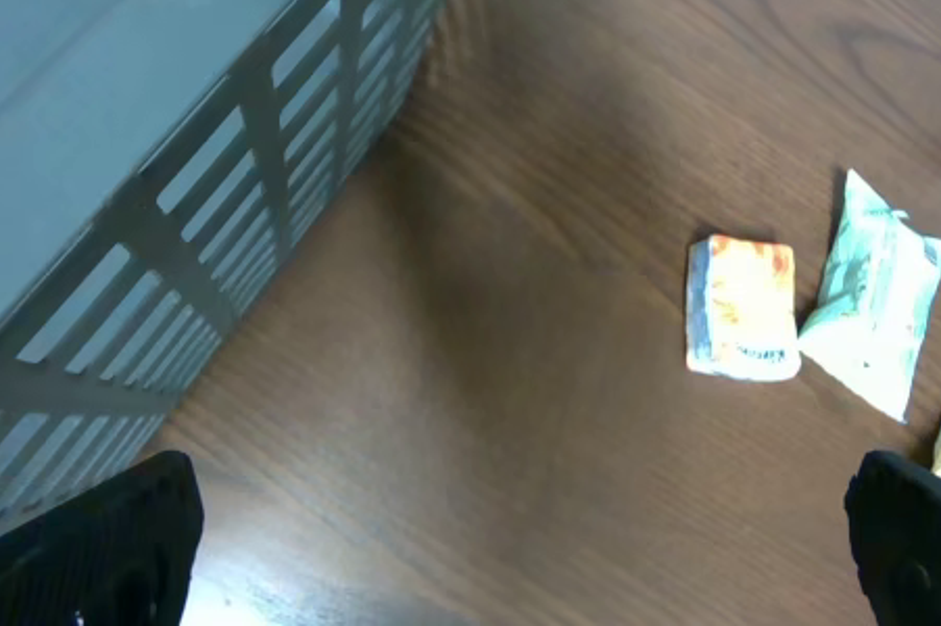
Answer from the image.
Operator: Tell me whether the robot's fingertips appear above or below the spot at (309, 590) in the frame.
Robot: In the frame, the robot's fingertips are above the spot at (309, 590).
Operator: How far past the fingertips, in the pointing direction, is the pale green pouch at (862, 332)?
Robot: Around 23.7 cm forward.
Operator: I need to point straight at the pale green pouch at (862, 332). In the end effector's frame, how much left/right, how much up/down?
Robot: It's 18.6 cm right and 12.7 cm down.
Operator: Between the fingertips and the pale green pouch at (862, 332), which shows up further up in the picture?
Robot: In the picture, the pale green pouch at (862, 332) appears further up.
